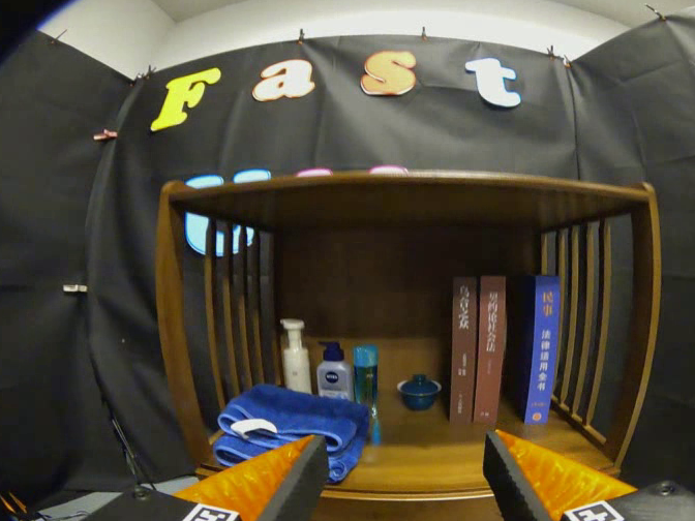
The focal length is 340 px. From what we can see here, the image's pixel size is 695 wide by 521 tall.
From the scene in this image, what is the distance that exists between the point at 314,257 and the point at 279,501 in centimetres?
61.7

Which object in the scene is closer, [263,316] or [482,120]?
[263,316]

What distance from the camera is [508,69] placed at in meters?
1.026

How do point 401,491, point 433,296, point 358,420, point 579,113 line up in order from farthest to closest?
point 579,113, point 433,296, point 358,420, point 401,491

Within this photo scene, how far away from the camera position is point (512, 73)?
1.021 meters

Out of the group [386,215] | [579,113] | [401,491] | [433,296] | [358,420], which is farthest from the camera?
[579,113]

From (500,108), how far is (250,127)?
86.8cm

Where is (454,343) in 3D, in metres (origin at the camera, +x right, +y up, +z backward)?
(0.154, -0.138, -0.461)

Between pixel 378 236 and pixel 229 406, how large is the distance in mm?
443

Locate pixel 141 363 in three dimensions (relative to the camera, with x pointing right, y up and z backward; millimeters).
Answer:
(-818, -410, -1072)

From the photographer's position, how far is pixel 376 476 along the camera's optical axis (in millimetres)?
327

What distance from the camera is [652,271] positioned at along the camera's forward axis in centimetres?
24.4

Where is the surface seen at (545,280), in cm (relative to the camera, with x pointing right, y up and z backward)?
(27.9, -2.7, -42.1)

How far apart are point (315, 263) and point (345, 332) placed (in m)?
0.171

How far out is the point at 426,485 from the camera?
296 millimetres

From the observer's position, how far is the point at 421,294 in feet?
2.099

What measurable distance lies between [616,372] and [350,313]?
0.775 metres

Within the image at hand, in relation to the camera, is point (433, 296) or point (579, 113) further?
point (579, 113)

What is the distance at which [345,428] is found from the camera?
0.367 metres

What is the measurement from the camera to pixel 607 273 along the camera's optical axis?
34.4 centimetres

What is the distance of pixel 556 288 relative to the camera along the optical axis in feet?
1.361

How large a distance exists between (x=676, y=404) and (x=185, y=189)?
3.670ft

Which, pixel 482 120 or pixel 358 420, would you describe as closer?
pixel 358 420
